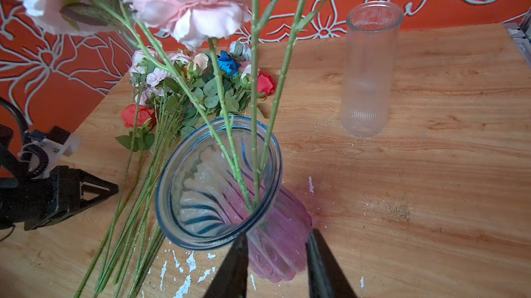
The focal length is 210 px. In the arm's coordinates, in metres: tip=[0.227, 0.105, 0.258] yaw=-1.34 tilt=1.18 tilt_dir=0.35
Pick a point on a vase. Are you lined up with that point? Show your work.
Vase: at (203, 215)
Going straight down, the gripper lands at: (326, 285)
Offset right in the image ≈ -0.078 m
Offset up in the image ≈ 0.033 m
Image right, in the arm's axes = (cos(yaw), sin(yaw)) = (cos(-1.34), sin(-1.34)) = (0.229, -0.973)
Image up, in the arm's axes = (-sin(yaw), cos(yaw)) = (0.973, 0.229)
Move = offset right * image right + offset up * image up = -0.078 * (0.229, -0.973) + 0.033 * (0.973, 0.229) = (0.014, 0.083) m
Target = tip + move = (0.227, 0.105) + (0.014, 0.083) = (0.241, 0.188) m
Distance to move = sqrt(0.014^2 + 0.083^2) = 0.084 m
Lined up (within 0.02 m)? 0.084 >= 0.02, so no
